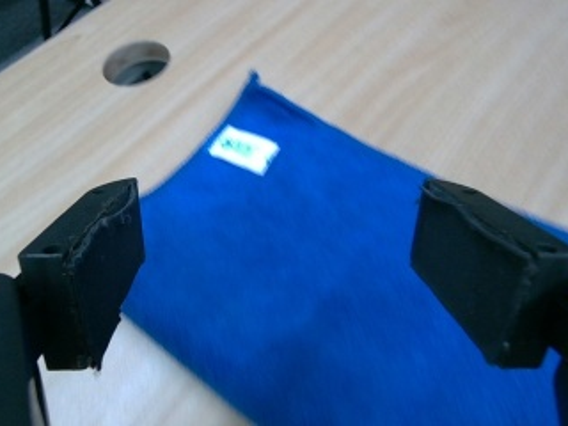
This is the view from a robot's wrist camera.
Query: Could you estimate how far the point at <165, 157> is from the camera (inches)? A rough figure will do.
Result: About 9 in.
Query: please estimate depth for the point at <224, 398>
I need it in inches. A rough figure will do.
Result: About 6 in.
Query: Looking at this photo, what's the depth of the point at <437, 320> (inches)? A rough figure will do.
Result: About 7 in.
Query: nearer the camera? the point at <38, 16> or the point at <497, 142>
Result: The point at <497, 142>.
